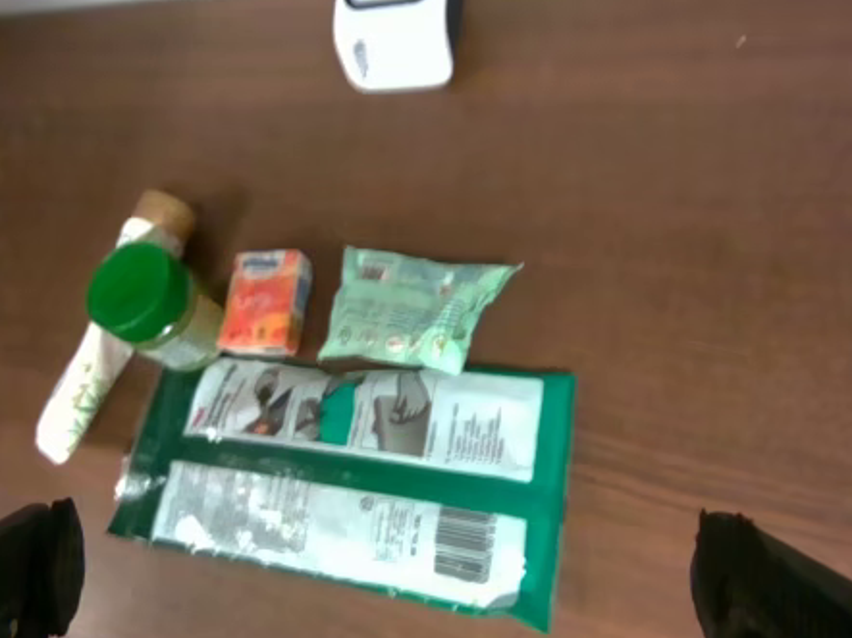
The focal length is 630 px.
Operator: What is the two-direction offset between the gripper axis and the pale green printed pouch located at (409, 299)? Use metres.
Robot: 0.022 right; 0.085 down
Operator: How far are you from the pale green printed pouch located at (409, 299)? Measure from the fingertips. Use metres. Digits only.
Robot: 0.308
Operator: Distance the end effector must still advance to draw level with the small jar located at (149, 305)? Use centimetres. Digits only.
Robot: 29.0
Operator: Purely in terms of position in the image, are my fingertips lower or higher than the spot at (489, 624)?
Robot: Higher
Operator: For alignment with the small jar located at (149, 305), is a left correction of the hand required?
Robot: Yes
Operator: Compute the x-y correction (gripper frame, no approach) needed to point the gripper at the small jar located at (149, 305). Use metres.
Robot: 0.143 left; 0.087 down
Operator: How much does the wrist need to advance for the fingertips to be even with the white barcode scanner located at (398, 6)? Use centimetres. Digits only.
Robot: 44.0
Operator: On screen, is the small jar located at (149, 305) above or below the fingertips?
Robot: Above
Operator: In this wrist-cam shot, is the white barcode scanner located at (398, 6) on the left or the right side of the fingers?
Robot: right
